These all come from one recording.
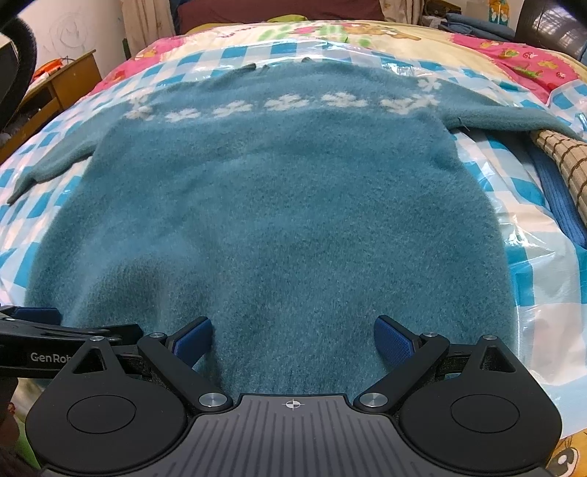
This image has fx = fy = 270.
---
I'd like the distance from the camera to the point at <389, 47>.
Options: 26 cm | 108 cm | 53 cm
53 cm
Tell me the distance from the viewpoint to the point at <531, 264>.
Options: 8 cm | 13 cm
13 cm
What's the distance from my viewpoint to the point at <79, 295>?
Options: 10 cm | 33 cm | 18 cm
18 cm
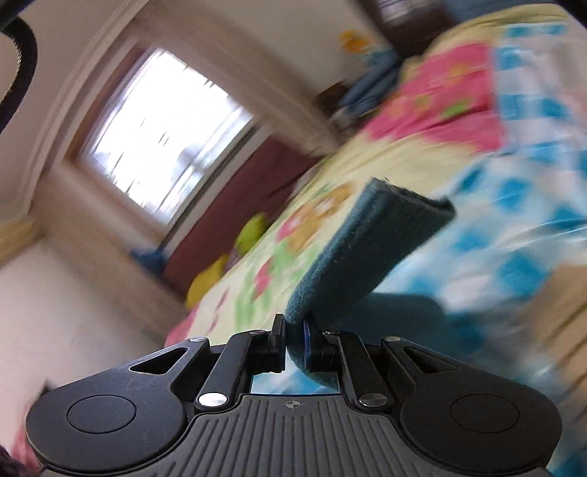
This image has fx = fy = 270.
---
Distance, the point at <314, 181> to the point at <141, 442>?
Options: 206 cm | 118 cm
118 cm
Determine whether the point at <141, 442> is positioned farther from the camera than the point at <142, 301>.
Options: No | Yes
No
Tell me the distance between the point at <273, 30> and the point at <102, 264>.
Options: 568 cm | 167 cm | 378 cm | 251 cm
251 cm
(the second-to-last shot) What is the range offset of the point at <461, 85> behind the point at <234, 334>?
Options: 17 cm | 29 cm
17 cm
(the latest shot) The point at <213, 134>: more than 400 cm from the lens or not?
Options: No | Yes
No
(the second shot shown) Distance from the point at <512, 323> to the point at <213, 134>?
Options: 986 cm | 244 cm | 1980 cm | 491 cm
244 cm
